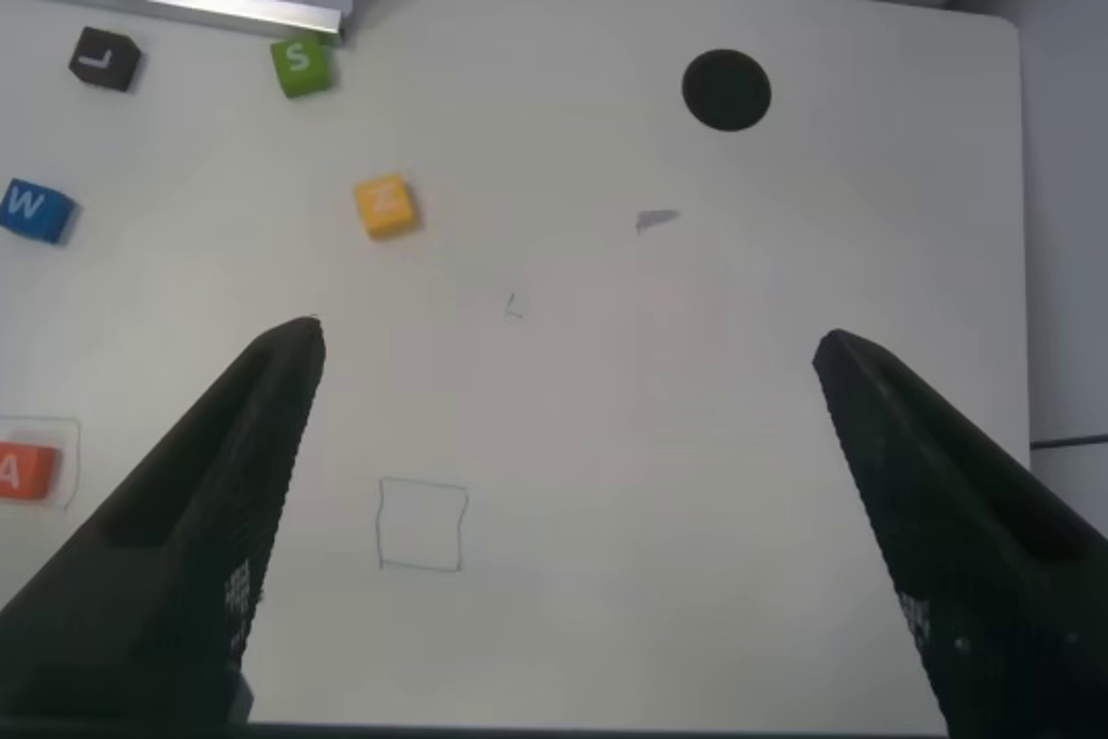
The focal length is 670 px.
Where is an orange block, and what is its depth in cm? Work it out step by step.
Position in the image: (15, 471)
Opposite edges: (13, 499), (19, 444)
Size in the image = sqrt((19 - 13)^2 + (499 - 444)^2) = 55 px
Real size ≈ 3.0 cm
Depth = focal length * real size / size in the image = 670 * 3.0 / 55 = 36.5 cm
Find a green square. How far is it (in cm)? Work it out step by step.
Position in the image: (300, 56)
Opposite edges: (295, 40), (309, 91)
Size in the image = sqrt((309 - 295)^2 + (91 - 40)^2) = 53 px
Real size ≈ 3.1 cm
Depth = focal length * real size / size in the image = 670 * 3.1 / 53 = 39.2 cm
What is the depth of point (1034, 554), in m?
0.075
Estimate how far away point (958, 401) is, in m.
0.408
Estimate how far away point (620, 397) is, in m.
0.400
